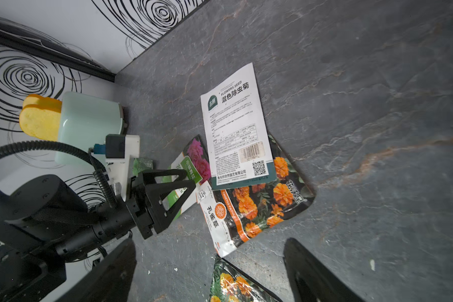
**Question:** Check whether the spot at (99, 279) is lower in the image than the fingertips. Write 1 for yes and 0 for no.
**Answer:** 1.

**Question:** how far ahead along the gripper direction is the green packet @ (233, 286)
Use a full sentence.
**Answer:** In the pointing direction, the distance still to close between the jaws and the green packet @ (233, 286) is 8.1 cm.

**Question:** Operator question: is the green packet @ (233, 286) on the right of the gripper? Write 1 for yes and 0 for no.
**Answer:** 1

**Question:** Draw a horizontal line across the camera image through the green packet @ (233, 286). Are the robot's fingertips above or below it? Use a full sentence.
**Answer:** The robot's fingertips appear above the green packet @ (233, 286) in the camera image.

